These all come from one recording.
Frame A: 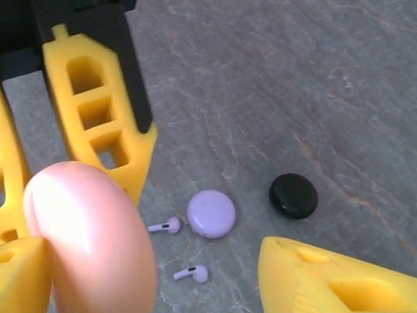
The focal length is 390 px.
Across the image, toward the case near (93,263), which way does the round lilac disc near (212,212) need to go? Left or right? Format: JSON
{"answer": "left"}
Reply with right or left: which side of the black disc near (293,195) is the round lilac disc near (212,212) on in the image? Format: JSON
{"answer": "left"}
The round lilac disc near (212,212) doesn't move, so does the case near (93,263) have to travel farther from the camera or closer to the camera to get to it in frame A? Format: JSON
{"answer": "farther"}
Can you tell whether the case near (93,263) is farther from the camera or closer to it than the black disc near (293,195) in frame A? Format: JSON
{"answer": "closer"}
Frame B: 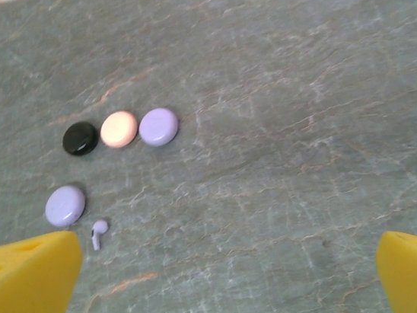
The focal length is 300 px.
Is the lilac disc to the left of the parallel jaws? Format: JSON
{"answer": true}
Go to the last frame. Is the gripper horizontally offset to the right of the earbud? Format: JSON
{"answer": true}
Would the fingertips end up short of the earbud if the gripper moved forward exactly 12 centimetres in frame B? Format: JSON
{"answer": true}
